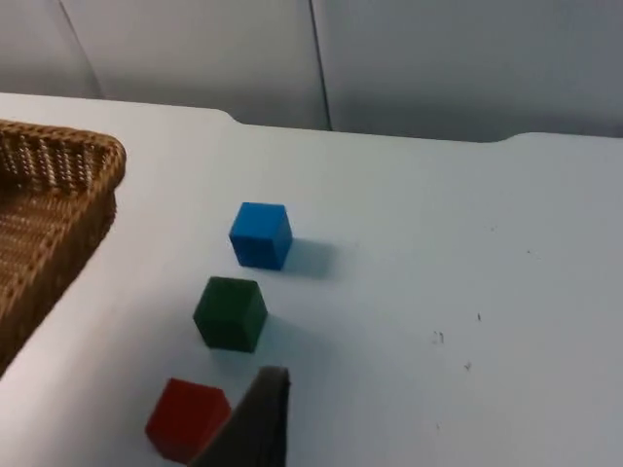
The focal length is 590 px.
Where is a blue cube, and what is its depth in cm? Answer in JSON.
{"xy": [260, 234], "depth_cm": 62.2}
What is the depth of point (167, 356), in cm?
59.0
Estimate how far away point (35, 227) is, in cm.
48.9
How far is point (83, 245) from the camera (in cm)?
43.4
